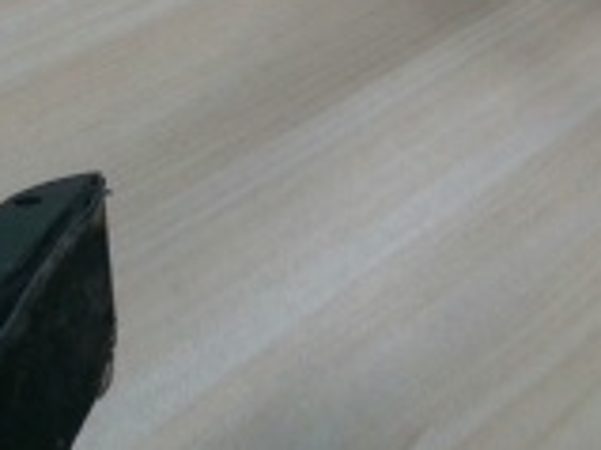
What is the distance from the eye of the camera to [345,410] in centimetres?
14.5

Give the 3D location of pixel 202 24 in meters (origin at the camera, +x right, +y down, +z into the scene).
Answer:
(-0.023, -0.048, 0.192)

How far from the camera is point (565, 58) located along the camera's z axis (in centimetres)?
19.8

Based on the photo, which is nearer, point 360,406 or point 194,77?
point 360,406

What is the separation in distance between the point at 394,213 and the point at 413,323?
0.080 feet

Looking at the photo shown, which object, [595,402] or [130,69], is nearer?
[595,402]

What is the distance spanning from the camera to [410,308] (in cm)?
15.7

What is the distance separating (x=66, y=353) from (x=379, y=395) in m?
0.076

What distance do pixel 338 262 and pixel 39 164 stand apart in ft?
0.207

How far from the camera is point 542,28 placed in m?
0.203

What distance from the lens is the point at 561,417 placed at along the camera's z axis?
5.83 inches

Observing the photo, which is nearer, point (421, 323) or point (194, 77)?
point (421, 323)

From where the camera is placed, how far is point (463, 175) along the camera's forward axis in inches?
6.91

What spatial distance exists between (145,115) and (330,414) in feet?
0.245

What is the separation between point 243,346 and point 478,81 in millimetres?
87

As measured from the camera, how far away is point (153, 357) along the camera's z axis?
14.7 cm

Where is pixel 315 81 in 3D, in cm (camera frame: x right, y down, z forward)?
(0.4, -3.3, 18.6)

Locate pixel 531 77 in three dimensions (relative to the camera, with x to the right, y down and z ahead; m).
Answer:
(0.056, -0.036, 0.194)

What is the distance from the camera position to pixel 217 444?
0.140 m

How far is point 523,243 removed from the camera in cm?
16.7

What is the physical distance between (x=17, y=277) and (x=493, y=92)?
13.9cm
